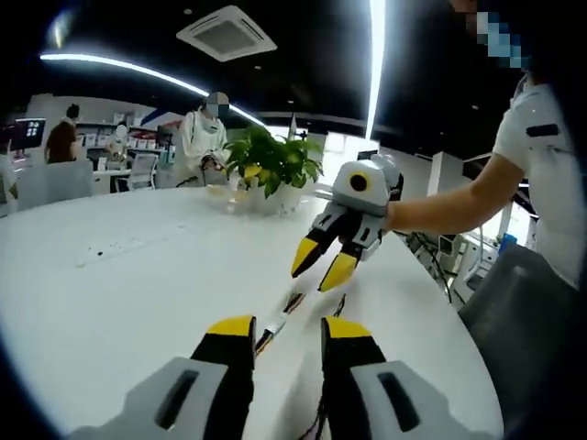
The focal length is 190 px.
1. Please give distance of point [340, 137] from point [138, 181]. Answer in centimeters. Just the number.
526
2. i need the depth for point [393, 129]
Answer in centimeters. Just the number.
394
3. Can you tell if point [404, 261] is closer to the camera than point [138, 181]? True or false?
True.
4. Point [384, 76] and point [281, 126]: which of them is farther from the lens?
point [281, 126]
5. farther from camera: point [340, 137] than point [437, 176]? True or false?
True.
